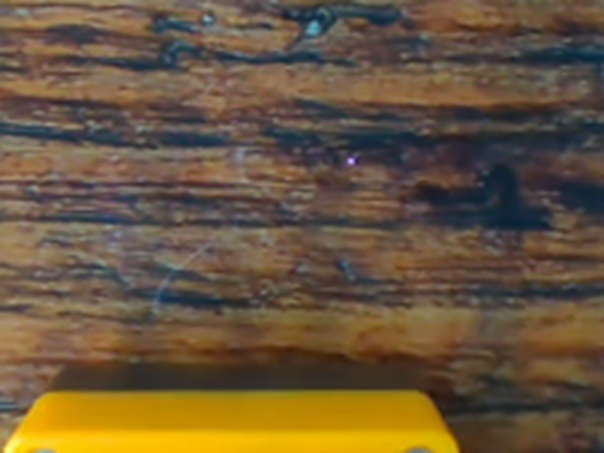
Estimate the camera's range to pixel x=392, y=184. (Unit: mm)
305 millimetres.

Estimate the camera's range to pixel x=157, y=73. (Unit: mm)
302 millimetres.

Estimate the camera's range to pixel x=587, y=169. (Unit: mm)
307 millimetres.

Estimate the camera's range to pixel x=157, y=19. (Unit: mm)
302 millimetres.

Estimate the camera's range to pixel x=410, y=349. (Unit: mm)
307 millimetres.

